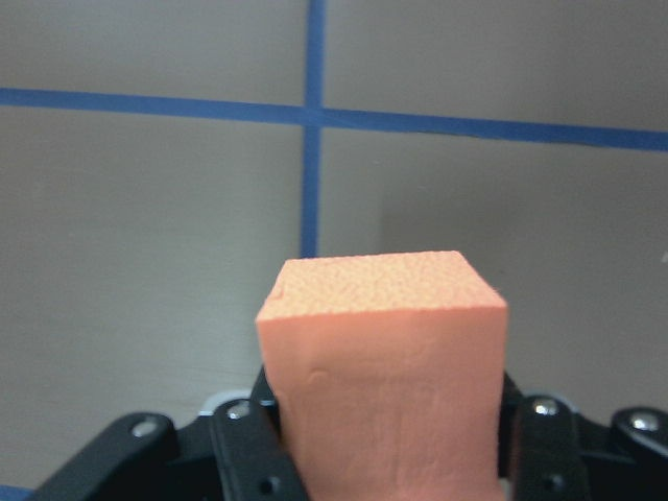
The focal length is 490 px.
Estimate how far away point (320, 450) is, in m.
0.119
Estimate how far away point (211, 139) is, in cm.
26.1
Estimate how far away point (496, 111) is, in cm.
24.8
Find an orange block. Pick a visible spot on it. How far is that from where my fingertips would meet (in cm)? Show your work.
Where the fingertips would meet: pixel (377, 367), depth ≈ 15.9 cm
Orange block: pixel (381, 347), depth ≈ 11.4 cm
Forward = object depth - fingertip depth = 11.4 - 15.9 = -4.5 cm
Right of the fingertips ≈ -0.2 cm
Down from the fingertips ≈ -1.6 cm
Total distance = sqrt(forward^2 + right^2 + down^2) = sqrt((-4.5)^2 + (-0.2)^2 + (-1.6)^2) = 4.8 cm
